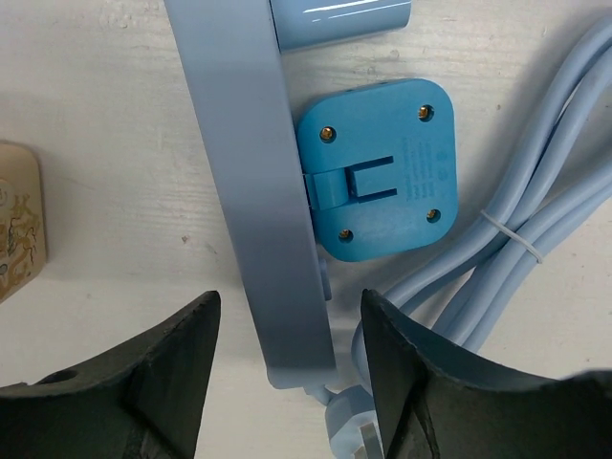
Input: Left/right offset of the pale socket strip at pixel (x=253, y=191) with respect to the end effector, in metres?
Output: left 0.010
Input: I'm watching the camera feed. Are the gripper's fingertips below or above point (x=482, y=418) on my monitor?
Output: above
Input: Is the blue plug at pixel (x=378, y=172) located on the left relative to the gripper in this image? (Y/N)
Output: N
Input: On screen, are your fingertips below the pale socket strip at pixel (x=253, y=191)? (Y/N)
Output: Y
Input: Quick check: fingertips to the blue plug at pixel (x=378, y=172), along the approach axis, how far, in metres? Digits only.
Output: 0.023
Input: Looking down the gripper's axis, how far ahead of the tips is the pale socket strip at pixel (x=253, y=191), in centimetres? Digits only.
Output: 0.7
